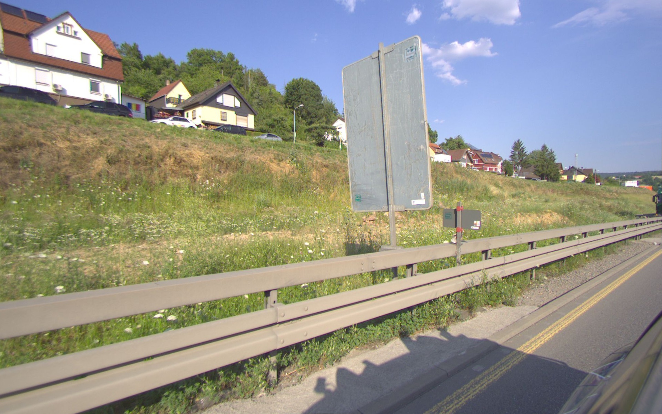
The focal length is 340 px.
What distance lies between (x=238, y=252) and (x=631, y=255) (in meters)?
11.3

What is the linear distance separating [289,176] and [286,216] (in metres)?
10.4

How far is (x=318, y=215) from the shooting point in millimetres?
7808

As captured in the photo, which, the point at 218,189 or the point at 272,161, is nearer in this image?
the point at 218,189

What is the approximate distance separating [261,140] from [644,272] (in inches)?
1130

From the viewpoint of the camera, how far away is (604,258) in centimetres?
948

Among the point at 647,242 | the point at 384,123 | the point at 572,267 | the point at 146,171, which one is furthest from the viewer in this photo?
the point at 146,171

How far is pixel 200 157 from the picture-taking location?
22225 mm

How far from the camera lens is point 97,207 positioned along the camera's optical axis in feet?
45.7

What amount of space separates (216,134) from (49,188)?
1601 cm

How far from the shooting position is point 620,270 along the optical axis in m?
7.56

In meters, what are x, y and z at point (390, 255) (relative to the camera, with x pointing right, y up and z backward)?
(1.50, -1.19, -8.02)

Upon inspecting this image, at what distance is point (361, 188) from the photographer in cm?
484

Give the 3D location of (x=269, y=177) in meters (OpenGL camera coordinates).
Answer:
(-3.91, 1.70, -23.52)

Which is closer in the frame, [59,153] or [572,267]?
[572,267]

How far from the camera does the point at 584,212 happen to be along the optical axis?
82.8ft

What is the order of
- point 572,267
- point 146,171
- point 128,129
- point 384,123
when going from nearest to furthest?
point 384,123 → point 572,267 → point 146,171 → point 128,129

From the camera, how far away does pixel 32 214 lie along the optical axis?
1117 centimetres

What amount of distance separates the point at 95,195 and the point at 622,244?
68.1 feet

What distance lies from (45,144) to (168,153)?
558 centimetres

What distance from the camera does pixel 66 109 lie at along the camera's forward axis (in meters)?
21.5

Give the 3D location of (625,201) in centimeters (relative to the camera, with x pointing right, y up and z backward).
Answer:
(4501, 19, -5144)
